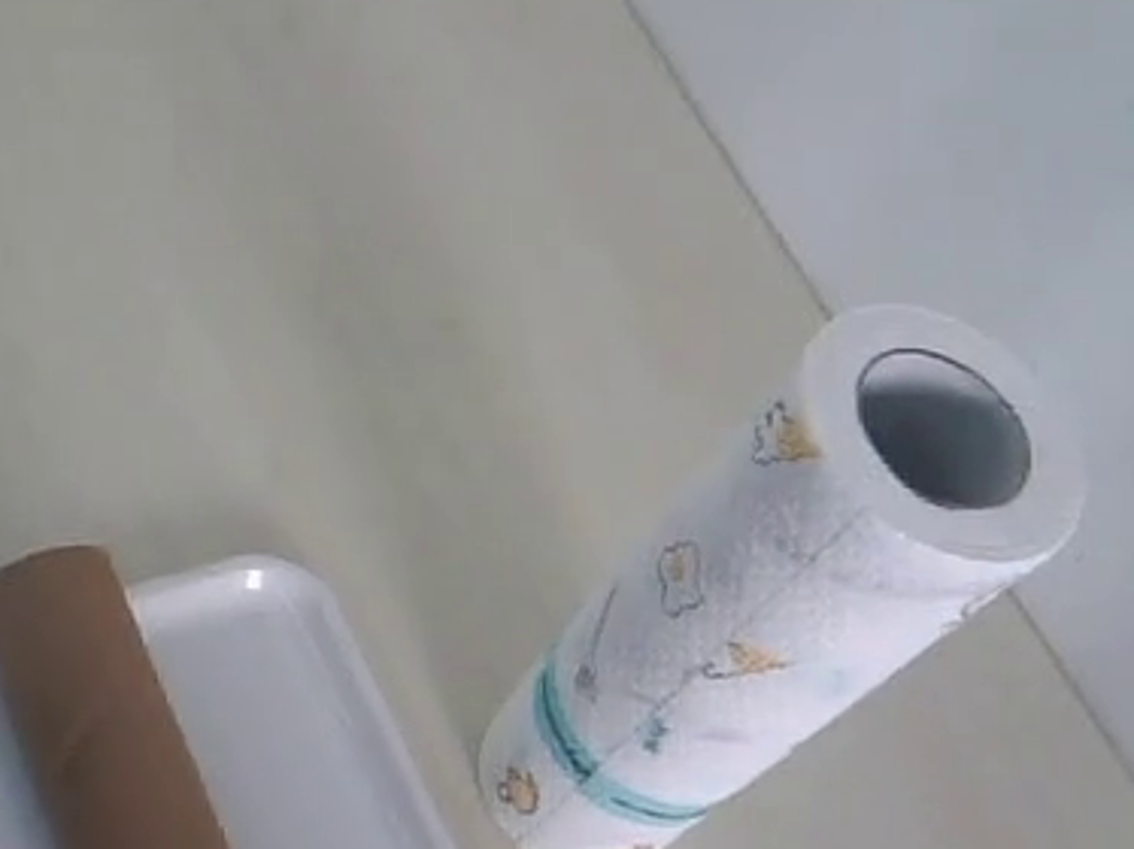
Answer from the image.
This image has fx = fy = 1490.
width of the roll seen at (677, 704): 7.8 centimeters.
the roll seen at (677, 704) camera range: 45.0 centimeters.
